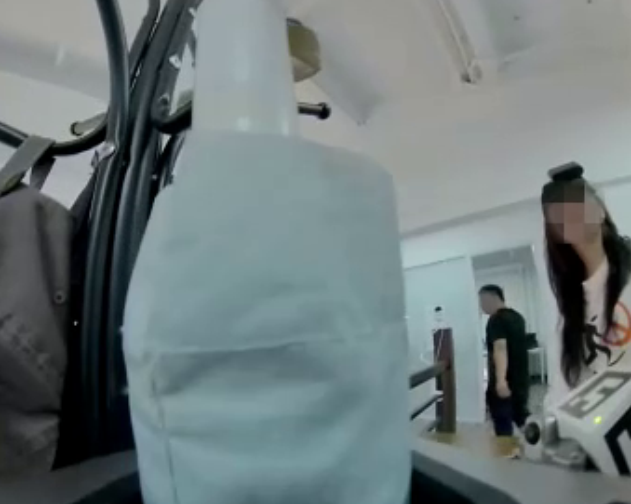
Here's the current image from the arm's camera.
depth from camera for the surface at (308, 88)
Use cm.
255.4

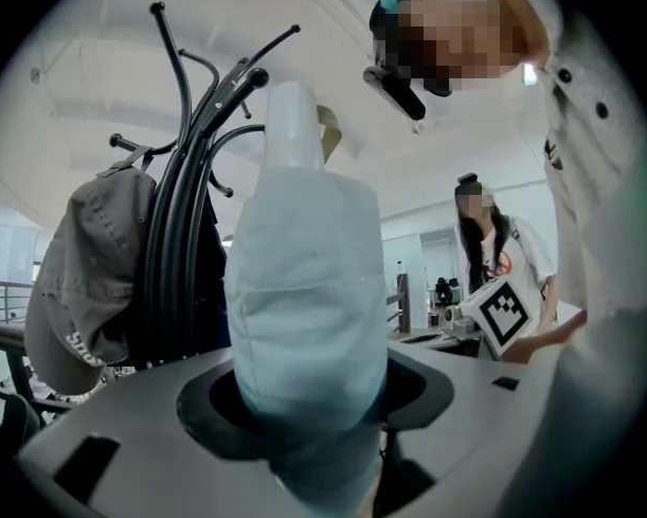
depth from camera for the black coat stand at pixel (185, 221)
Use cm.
14.3

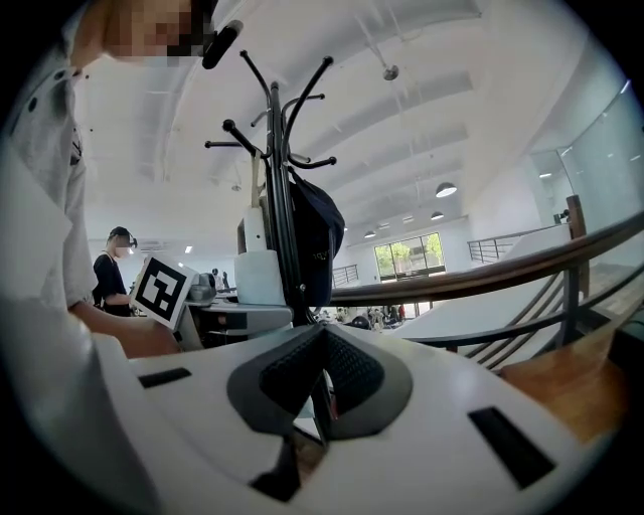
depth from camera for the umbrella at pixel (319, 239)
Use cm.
28.0

